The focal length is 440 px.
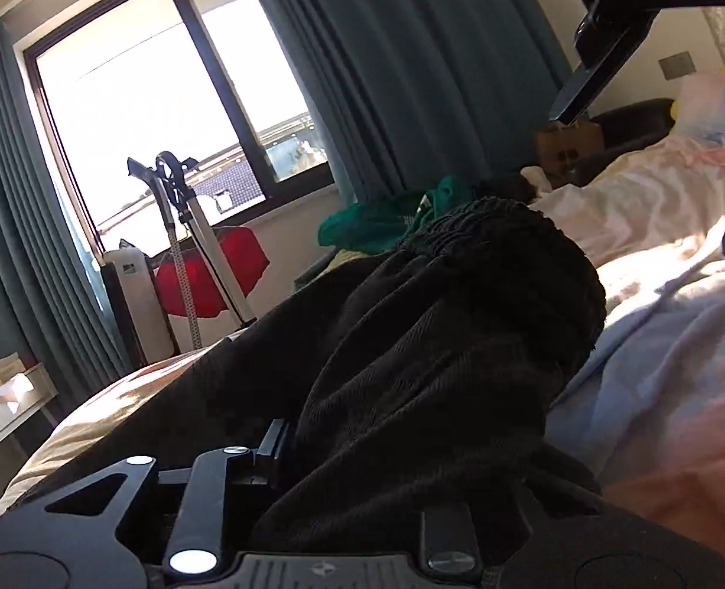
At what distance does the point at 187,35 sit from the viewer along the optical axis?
1.719 metres

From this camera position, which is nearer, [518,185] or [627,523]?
[627,523]

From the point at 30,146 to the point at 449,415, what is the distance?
6.951 ft

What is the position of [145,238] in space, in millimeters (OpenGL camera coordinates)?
(-1001, 277, -1872)

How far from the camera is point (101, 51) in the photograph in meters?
1.688

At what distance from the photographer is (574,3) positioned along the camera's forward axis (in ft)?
4.888

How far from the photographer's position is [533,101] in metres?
1.743

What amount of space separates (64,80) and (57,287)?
111.8 cm

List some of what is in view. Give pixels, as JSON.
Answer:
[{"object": "bed", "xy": [686, 366]}]

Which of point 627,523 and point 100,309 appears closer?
point 627,523

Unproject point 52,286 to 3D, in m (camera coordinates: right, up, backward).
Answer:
(-1.311, 0.061, -1.547)

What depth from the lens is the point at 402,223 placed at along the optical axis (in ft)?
5.225

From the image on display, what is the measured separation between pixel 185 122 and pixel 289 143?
505 mm

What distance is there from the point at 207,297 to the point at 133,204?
0.893m

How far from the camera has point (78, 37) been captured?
1.655m

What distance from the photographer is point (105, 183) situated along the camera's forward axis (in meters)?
1.804

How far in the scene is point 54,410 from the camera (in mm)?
1559
